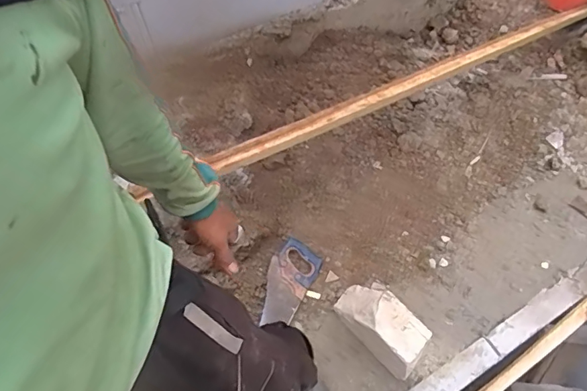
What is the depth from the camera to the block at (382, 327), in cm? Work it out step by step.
Edges: (346, 289), (418, 360)
True size across the view ~ 26.2 cm
Size in pixels = sqrt((418 - 346)**2 + (360 - 289)**2) = 101 px
Focal length ~ 460 px
Distance from the camera = focal length * true size / size in pixels = 460 * 26.2 / 101 = 119.3 cm
